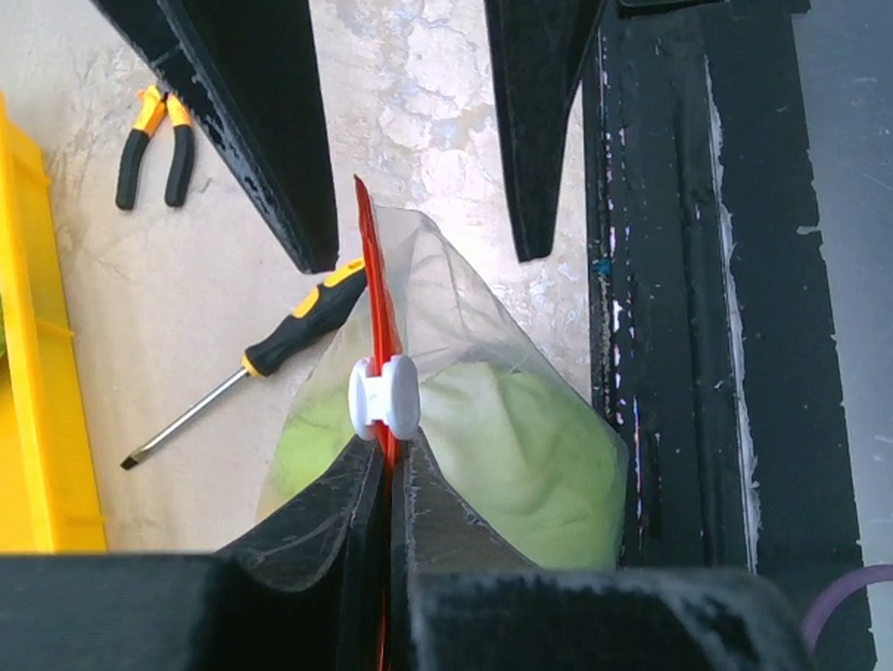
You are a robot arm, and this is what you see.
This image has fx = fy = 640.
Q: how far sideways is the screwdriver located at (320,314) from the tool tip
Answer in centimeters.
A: left 5.4 cm
